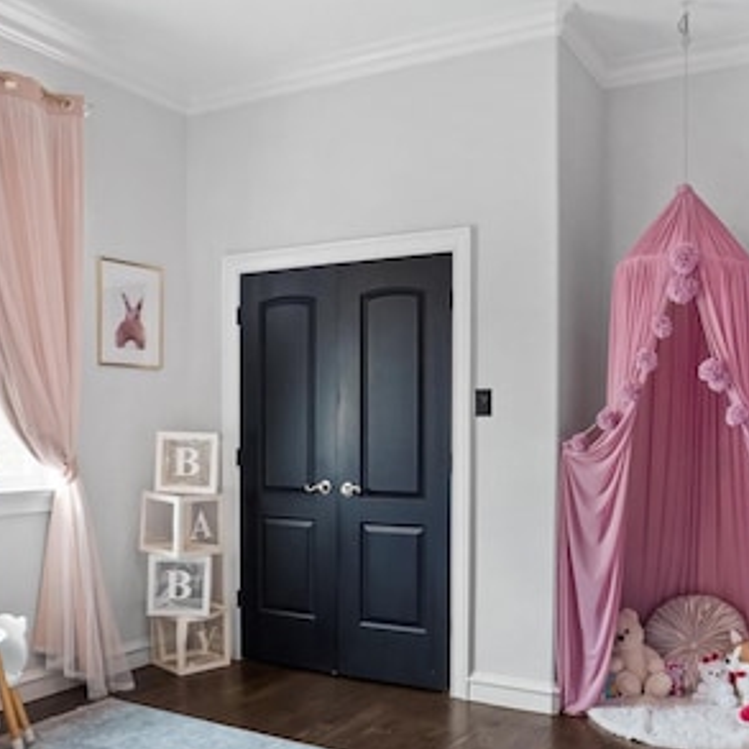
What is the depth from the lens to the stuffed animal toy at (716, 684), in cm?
383.5
